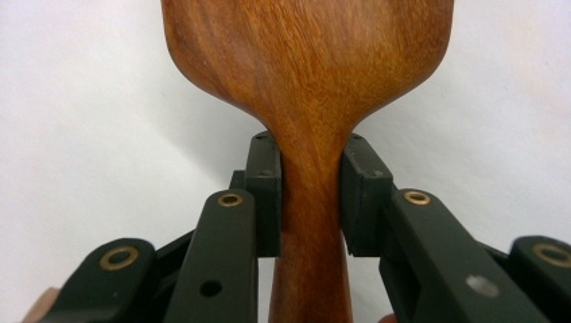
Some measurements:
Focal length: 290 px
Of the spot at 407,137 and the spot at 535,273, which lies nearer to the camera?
the spot at 535,273
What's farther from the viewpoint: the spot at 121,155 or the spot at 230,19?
the spot at 121,155
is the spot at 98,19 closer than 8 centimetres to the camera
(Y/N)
N
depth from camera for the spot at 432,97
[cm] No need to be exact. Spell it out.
fifteen centimetres
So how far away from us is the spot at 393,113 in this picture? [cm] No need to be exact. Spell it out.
fifteen centimetres
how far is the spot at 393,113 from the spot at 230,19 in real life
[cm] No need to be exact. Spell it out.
ten centimetres
